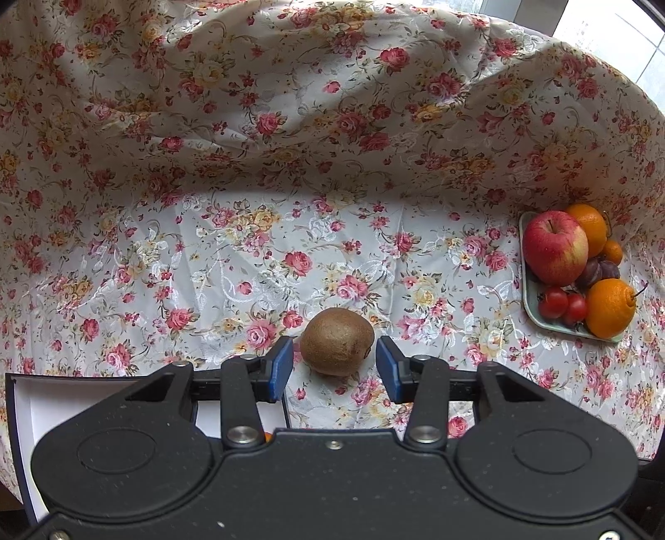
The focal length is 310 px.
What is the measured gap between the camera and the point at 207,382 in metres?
0.091

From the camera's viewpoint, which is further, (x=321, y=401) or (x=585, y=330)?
(x=585, y=330)

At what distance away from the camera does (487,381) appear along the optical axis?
0.267 feet

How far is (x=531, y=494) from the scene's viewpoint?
0.036m

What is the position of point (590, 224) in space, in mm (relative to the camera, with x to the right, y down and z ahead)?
(280, -51, 252)

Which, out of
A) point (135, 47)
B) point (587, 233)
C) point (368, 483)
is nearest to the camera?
point (368, 483)

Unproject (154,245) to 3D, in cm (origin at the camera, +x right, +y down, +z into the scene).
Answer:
(-18.8, -2.6, 28.2)

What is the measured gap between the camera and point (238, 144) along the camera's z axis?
271 millimetres

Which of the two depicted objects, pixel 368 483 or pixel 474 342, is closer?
pixel 368 483

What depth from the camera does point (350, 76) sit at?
0.739ft

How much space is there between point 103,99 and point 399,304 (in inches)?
13.99

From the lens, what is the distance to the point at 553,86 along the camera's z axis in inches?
7.88

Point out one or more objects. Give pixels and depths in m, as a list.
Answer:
- kiwi (336, 341): 0.213 m

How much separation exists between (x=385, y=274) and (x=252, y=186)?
0.552ft

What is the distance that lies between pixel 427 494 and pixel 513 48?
0.313m

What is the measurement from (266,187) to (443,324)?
22.5 cm

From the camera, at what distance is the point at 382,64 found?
0.702 feet

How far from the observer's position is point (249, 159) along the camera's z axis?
304 millimetres
